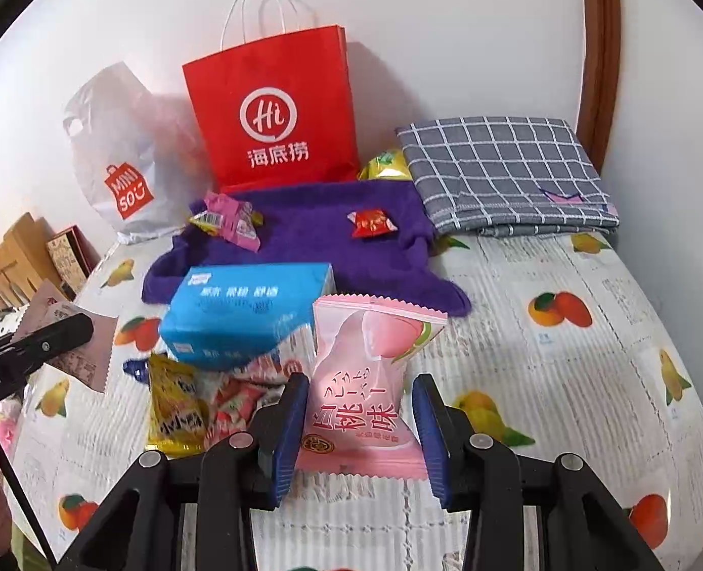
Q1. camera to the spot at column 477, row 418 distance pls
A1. 21.4 centimetres

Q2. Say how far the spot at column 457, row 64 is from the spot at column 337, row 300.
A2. 52.0 centimetres

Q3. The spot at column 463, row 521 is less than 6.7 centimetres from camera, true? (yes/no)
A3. no

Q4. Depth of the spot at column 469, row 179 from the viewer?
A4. 40.8 centimetres

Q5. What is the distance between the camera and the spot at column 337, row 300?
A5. 11.6 centimetres

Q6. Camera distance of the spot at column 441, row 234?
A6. 37.1 centimetres

